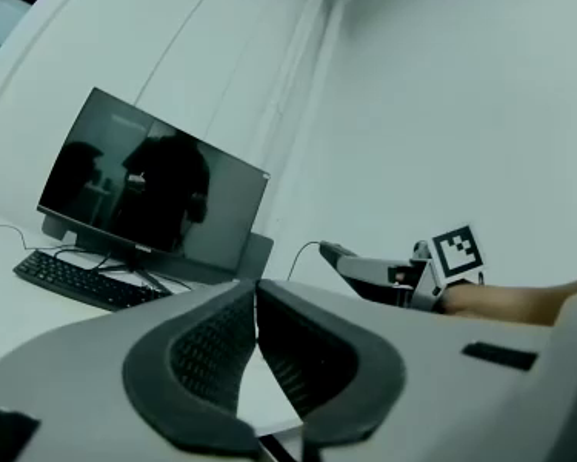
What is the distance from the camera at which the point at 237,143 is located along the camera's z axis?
943 millimetres

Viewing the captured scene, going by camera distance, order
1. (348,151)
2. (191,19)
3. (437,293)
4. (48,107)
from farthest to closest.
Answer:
(348,151)
(191,19)
(48,107)
(437,293)

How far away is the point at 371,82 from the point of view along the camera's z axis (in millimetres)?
1127

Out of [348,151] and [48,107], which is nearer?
[48,107]

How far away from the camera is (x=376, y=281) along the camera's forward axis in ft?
0.95

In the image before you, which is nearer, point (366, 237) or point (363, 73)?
point (366, 237)

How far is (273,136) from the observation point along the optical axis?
1039 millimetres

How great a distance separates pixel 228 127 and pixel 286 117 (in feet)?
1.10

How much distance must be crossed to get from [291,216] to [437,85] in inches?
37.28

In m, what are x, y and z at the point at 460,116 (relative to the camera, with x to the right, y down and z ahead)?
(0.722, -0.421, 0.769)

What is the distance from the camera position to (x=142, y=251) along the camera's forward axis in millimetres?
654

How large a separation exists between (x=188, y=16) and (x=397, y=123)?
1084mm

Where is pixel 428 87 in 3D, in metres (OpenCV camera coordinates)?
(0.686, -0.631, 0.880)

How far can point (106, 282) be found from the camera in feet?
1.52

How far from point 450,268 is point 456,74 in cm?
105.8

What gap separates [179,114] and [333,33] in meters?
1.15

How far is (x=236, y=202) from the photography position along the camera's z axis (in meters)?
0.73

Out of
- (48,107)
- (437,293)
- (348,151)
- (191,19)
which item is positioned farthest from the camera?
(348,151)

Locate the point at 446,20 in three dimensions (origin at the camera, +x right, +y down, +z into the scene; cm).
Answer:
(90.2, -103.1, 79.6)

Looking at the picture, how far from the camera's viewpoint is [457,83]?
77.7 cm

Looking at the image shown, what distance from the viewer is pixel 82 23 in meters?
0.41

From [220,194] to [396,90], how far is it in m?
1.03

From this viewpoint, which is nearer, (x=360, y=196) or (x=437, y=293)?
(x=437, y=293)
